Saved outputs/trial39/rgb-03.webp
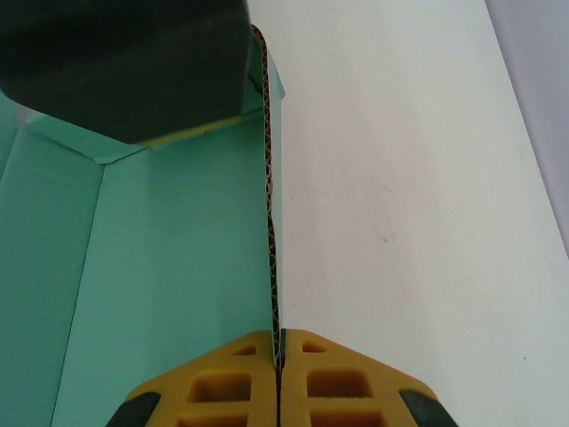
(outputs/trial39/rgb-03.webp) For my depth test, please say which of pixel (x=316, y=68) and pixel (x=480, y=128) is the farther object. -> pixel (x=480, y=128)
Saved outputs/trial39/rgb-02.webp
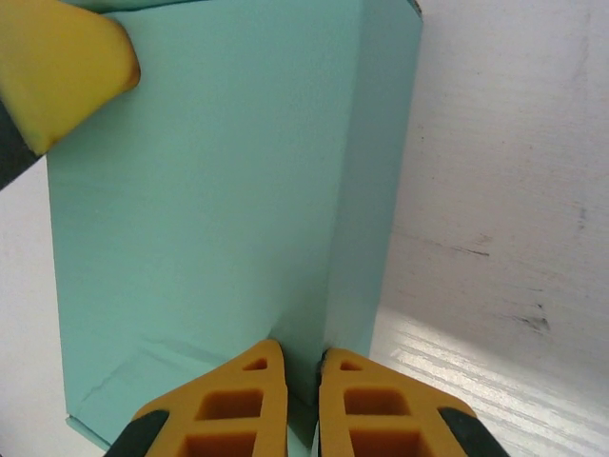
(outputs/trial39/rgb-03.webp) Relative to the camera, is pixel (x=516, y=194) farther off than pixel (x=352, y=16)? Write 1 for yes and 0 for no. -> 1
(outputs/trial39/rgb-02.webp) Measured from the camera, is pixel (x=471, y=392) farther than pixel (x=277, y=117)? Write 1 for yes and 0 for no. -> 1
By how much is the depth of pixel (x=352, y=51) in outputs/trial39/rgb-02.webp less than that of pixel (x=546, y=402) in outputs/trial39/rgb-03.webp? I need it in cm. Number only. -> 24.7
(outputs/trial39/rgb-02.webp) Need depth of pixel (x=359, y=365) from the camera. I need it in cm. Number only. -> 8.0
